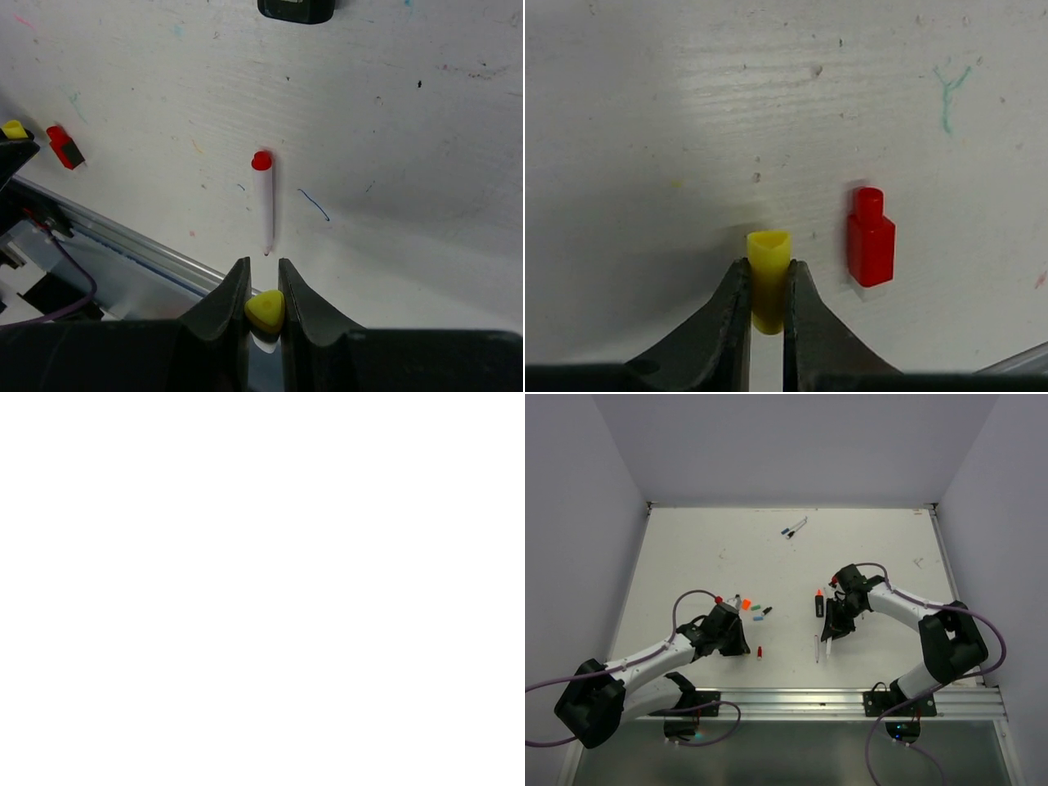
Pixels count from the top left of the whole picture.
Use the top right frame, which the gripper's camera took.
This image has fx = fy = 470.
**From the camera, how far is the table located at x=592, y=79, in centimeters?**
11.6 cm

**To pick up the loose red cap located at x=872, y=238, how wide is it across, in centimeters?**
1.6 cm

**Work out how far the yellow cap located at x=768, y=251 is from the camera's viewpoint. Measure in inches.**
5.3 in

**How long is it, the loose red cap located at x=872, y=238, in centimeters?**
3.6 cm

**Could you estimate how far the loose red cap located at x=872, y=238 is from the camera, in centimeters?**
15.8 cm

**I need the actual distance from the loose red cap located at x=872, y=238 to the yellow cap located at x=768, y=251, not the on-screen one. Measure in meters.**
0.040 m

